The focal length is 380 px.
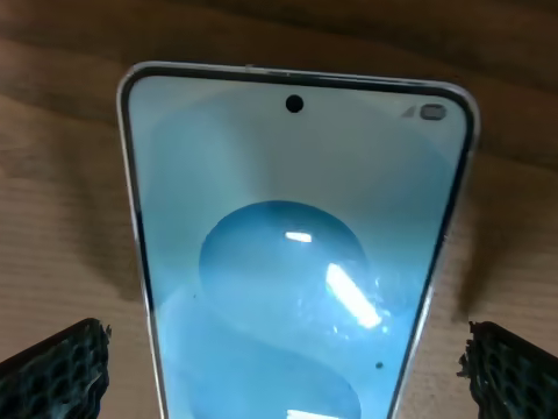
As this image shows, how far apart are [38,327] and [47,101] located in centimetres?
7.0

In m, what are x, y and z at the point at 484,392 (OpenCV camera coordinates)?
(0.049, 0.044, 0.089)

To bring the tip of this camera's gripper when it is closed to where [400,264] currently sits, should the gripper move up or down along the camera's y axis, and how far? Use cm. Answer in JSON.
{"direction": "up", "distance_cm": 2.1}

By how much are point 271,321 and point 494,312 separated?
0.198ft

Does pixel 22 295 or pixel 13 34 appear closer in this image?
pixel 13 34

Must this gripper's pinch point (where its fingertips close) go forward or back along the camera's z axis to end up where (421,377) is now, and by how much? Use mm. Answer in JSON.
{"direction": "forward", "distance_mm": 18}

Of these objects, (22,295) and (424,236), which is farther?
(22,295)

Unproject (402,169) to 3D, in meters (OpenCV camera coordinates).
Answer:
(0.025, -0.008, 0.077)

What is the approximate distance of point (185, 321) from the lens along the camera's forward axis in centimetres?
9.9

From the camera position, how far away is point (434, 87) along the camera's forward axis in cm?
7.4

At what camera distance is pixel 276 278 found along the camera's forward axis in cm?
9.0

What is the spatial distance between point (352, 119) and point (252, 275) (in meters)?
0.043

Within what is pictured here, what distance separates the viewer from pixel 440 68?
2.95 inches

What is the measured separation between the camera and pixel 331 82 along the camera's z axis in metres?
0.073

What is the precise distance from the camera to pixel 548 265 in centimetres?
9.3

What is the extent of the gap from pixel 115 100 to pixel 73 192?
0.027m

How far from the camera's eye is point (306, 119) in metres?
0.074

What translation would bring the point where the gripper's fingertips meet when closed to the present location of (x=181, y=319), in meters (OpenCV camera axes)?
(-0.026, -0.005, 0.004)

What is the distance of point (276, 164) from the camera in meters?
0.078

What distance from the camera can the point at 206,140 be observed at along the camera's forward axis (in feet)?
0.254

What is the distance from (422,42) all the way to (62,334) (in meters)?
0.097

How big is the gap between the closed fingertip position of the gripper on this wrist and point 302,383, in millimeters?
19

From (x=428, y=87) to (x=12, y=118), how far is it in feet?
0.298

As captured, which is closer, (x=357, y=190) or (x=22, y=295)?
(x=357, y=190)

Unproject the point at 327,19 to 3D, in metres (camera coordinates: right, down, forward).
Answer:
(0.009, -0.037, 0.073)
